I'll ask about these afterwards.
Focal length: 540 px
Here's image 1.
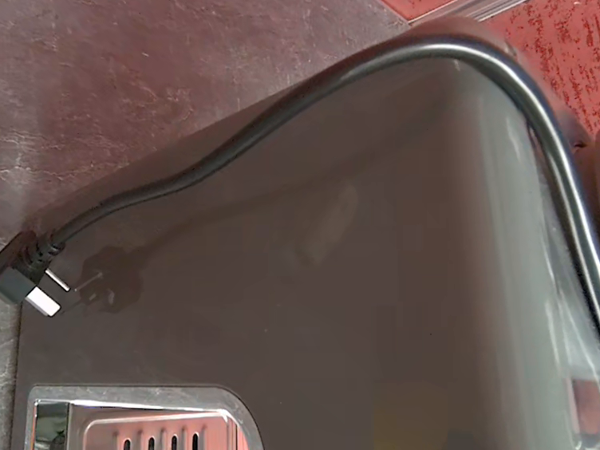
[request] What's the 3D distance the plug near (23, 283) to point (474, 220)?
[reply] 194 millimeters
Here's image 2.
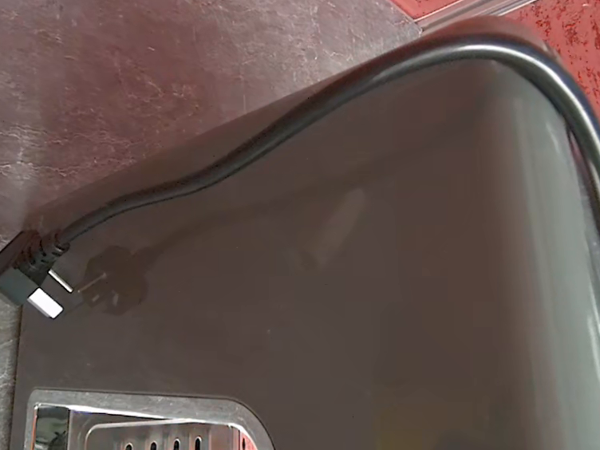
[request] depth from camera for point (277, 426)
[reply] 160 millimeters
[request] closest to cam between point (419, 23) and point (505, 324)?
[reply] point (505, 324)
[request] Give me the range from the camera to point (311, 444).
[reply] 152 millimeters
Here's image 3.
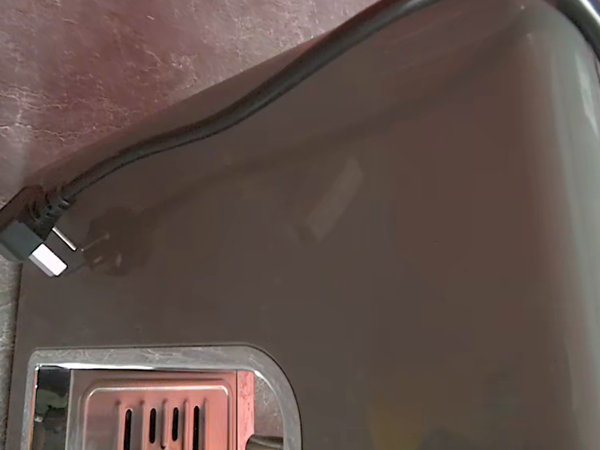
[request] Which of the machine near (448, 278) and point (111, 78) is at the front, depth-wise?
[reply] the machine near (448, 278)
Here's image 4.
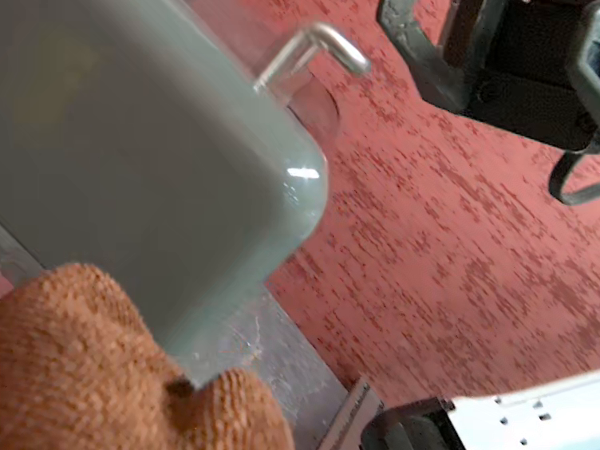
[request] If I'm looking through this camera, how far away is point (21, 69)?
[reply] 139 millimeters
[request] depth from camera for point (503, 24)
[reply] 242 millimeters
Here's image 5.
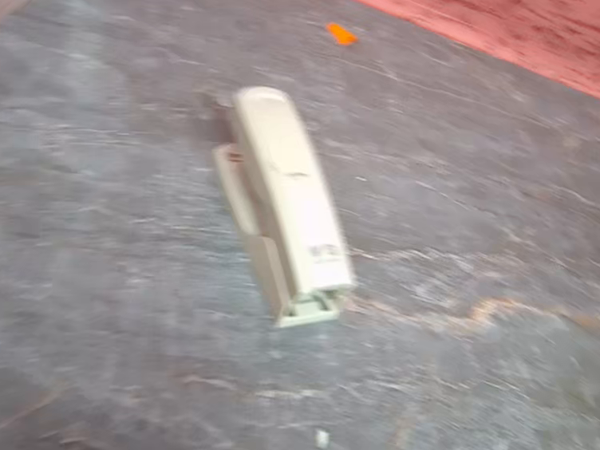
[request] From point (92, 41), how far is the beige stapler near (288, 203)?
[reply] 182 millimeters
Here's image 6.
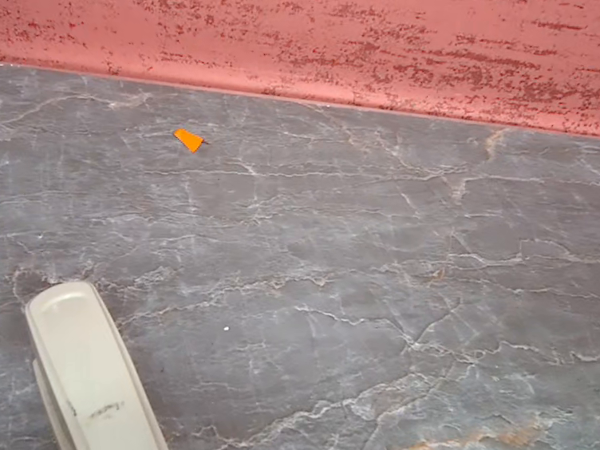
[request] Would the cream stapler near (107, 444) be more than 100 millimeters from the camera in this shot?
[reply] yes
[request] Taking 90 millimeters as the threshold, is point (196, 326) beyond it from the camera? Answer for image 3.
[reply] yes
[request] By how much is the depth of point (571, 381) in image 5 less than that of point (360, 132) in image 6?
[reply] 132 millimeters
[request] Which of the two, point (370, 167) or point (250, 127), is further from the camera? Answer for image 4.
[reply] point (370, 167)
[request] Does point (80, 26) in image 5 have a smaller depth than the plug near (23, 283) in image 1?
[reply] no
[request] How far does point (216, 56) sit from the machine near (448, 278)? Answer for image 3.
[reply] 367 millimeters
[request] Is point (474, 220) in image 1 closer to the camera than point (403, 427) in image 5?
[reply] yes
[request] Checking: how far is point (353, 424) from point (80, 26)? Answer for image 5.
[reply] 269 millimeters
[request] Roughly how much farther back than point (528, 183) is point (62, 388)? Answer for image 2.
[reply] 104 millimeters
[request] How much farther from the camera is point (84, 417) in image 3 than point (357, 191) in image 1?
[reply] 110 millimeters
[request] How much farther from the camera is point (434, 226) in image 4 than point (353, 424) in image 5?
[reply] 539 millimeters
